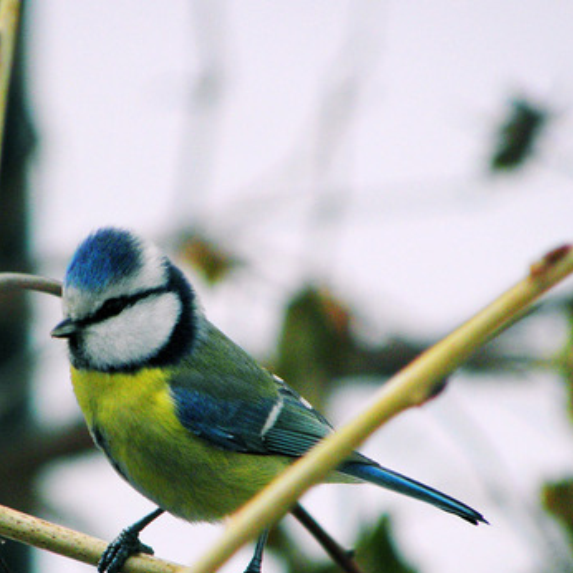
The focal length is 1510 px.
How far does the bird lie from the point of view of this shot? Maybe 33.4 cm.
